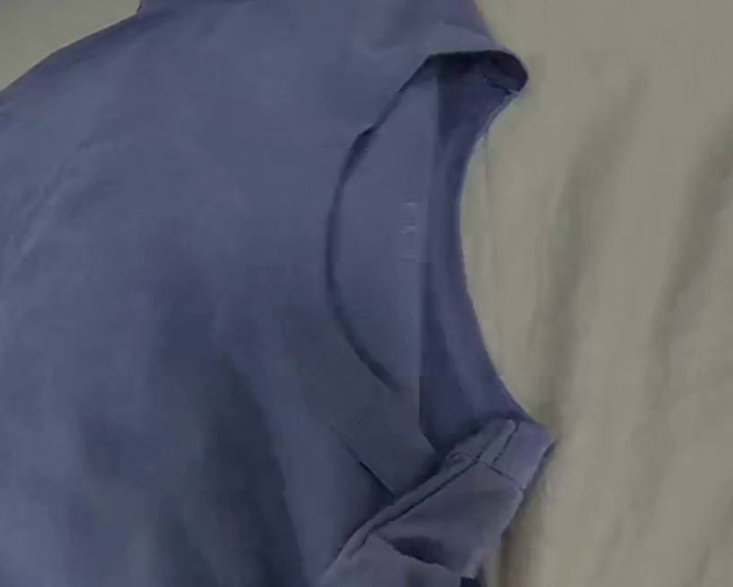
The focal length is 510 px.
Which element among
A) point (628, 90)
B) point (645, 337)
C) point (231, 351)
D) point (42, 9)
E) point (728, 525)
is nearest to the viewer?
point (728, 525)

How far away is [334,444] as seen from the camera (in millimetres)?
154

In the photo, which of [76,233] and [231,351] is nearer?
[231,351]

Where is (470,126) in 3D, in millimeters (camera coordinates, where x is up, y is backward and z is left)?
(72, -207, -43)

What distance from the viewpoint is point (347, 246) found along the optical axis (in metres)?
0.186

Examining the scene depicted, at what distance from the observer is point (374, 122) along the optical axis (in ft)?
0.694

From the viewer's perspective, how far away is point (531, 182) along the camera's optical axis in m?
0.187

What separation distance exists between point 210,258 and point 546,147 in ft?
0.463

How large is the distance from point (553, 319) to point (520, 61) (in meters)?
0.136

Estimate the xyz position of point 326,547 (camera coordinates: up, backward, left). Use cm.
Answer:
(-7.5, -13.8, 1.3)

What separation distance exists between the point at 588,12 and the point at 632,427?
0.740ft

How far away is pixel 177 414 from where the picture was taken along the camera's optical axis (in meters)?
0.171

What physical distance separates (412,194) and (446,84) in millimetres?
66

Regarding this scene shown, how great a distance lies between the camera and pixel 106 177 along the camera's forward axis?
23.3 centimetres

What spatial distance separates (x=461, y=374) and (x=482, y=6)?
0.698ft

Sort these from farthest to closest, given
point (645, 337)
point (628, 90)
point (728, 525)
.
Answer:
point (628, 90), point (645, 337), point (728, 525)

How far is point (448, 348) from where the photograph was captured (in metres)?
0.161

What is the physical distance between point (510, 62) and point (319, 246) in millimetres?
128

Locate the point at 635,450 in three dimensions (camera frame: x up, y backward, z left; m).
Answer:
(-0.045, -0.131, -0.080)

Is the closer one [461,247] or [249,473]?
[249,473]

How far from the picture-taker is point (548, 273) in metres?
0.167

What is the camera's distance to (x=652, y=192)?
0.174 m

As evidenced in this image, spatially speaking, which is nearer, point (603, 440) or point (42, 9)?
point (603, 440)
